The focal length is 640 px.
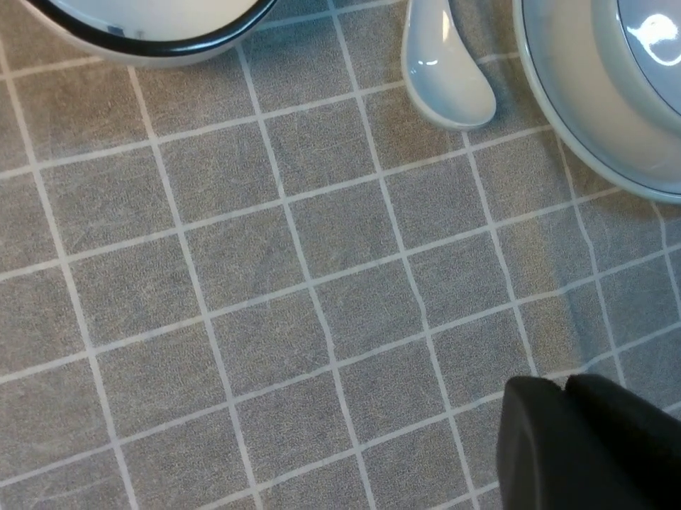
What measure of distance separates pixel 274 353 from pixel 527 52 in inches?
7.36

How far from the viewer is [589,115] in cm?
32.0

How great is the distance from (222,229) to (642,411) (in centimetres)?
21.1

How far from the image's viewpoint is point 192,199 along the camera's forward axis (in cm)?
27.9

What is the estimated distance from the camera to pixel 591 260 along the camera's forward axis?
33.8 centimetres

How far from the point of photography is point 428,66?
0.314 metres

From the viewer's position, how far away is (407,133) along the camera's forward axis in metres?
0.312

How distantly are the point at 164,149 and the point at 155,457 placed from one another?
5.18 inches

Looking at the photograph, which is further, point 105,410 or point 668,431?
point 105,410

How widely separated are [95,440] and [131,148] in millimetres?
124

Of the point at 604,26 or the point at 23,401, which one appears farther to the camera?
the point at 604,26

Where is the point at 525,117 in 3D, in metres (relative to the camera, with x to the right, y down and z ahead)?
(0.094, -0.070, 0.333)

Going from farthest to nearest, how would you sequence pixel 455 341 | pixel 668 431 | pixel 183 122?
pixel 455 341
pixel 183 122
pixel 668 431

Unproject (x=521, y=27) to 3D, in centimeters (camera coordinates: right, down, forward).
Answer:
(8.6, -10.9, 31.3)

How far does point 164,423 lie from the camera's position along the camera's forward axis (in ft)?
0.875

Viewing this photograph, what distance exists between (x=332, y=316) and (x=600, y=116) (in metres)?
0.163

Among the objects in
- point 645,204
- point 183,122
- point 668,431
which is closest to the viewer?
point 668,431

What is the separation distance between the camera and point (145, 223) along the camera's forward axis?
0.271m

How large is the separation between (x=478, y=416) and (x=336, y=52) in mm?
187

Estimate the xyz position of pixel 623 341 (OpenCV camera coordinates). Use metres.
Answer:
(0.146, 0.045, 0.341)

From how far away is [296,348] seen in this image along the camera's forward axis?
28.7cm

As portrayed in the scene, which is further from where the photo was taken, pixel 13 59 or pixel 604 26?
pixel 604 26

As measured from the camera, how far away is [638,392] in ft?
1.118
